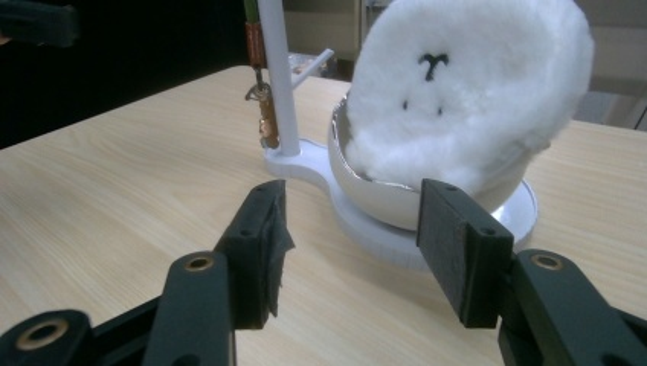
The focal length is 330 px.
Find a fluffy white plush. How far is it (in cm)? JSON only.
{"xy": [455, 122], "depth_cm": 17.9}
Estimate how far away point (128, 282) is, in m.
0.233
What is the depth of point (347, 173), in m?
0.215
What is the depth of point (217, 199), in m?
0.307
